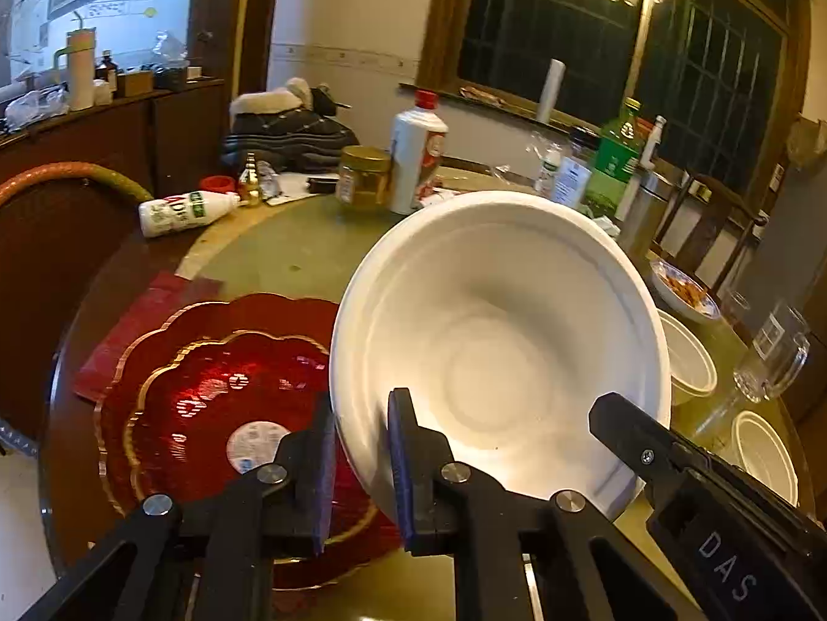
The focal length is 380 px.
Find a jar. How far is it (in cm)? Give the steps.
Position in the image: (365, 167)
Edges: (339, 175), (389, 180)
Apparent size = √((389 - 339)² + (180 - 175)²) = 50 px
Real size ≈ 7.1 cm
Distance from the camera = focal length · real size / apparent size = 380 · 7.1 / 50 = 54.0 cm
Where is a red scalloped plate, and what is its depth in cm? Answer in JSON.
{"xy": [265, 339], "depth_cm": 26.7}
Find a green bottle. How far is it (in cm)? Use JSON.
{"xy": [617, 156], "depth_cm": 62.7}
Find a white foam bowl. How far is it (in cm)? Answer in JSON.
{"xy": [497, 305], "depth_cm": 15.9}
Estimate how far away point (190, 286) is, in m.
0.36
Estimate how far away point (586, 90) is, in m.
1.34
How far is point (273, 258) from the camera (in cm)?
42.5
